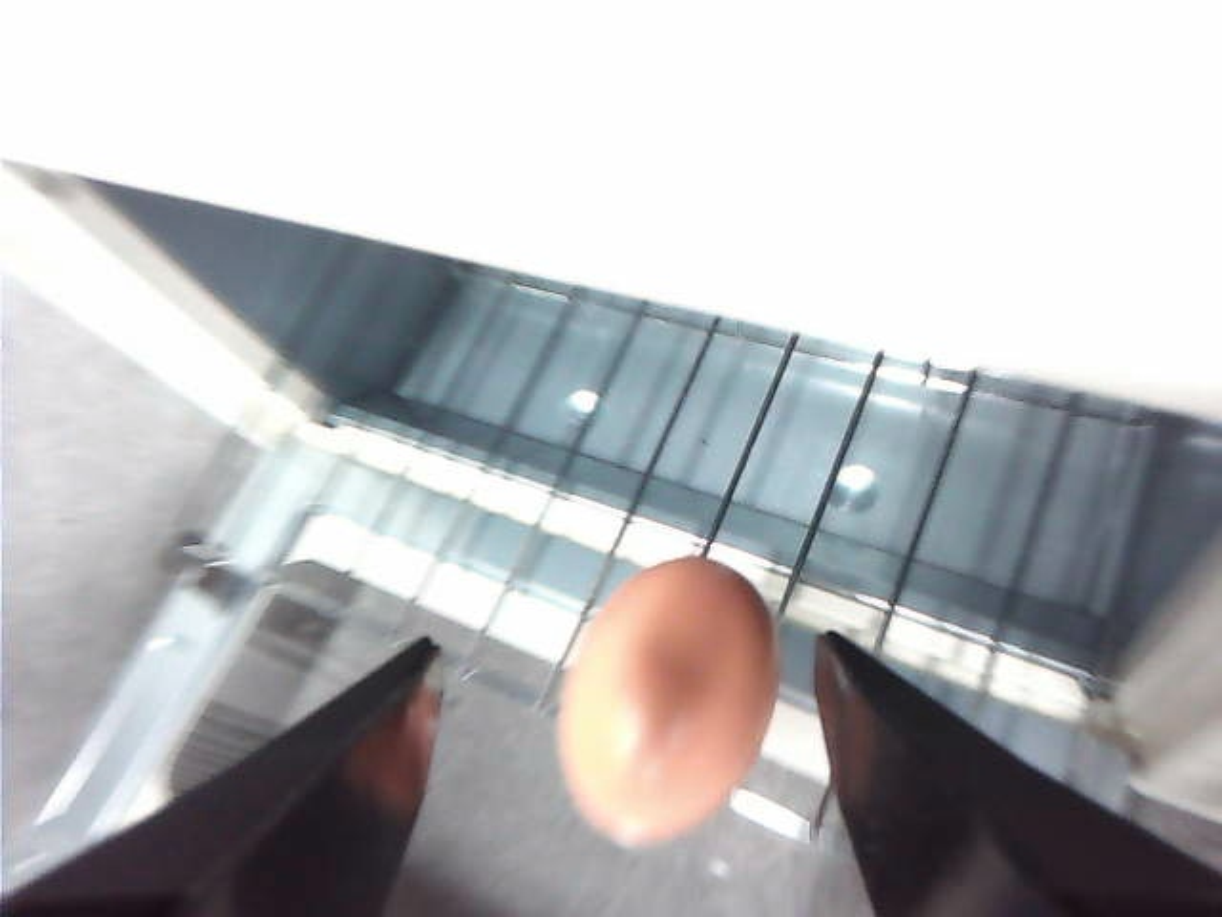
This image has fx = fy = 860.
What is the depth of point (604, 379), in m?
0.311
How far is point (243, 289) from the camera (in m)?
0.270
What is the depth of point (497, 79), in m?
0.107
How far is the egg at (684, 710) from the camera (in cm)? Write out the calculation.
Physical size ≈ 4.1 cm
Edge pixels: (570, 659), (761, 744)
Size in pixels = sqrt((761 - 570)^2 + (744 - 659)^2) = 209 px
Distance = focal length * physical size / size in pixels = 860 * 4.1 / 209 = 16.9 cm
